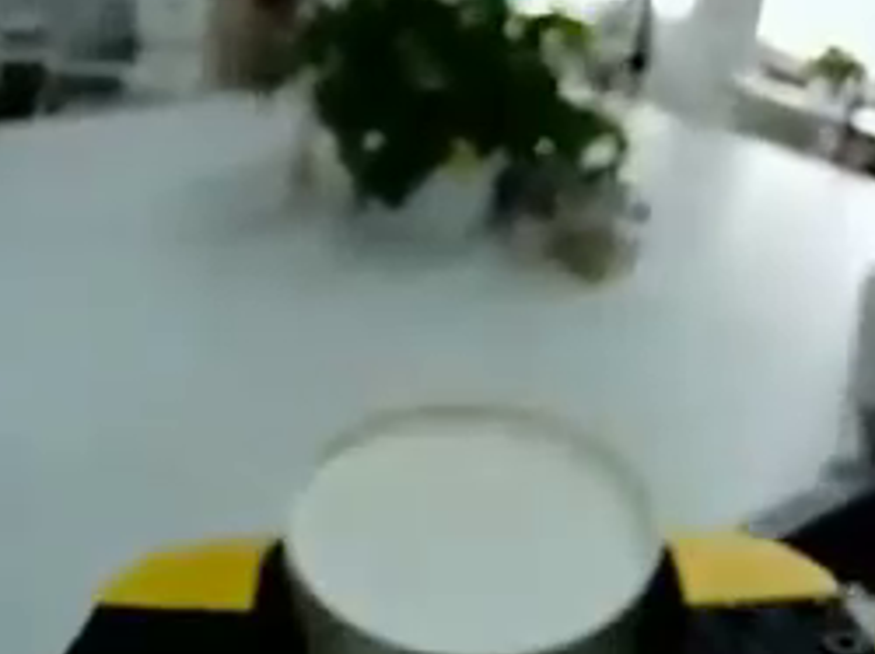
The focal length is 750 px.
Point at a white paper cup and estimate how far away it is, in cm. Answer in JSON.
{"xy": [467, 543], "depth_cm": 9.6}
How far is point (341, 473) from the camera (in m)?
0.107
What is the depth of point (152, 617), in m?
0.085
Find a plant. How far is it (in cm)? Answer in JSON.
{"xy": [428, 71], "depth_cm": 70.1}
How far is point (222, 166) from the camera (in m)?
0.999
